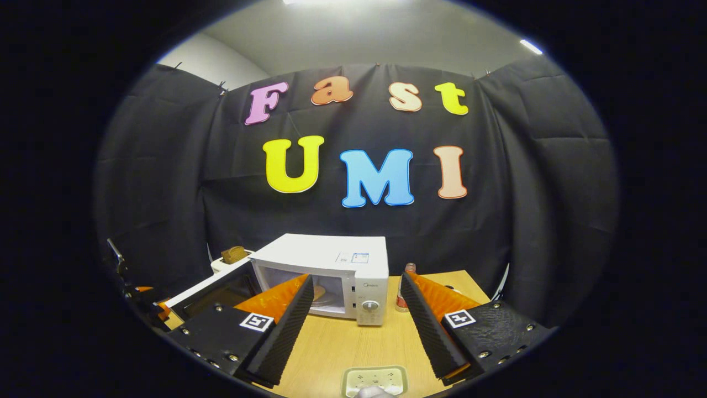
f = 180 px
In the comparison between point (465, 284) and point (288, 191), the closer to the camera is point (465, 284).
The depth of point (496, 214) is 72 centimetres.
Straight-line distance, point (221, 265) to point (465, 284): 97 centimetres.
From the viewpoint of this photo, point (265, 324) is 6 centimetres away.
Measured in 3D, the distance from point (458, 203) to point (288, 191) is 85 centimetres.
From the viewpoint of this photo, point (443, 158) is 77 centimetres away.
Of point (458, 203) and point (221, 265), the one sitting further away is point (458, 203).
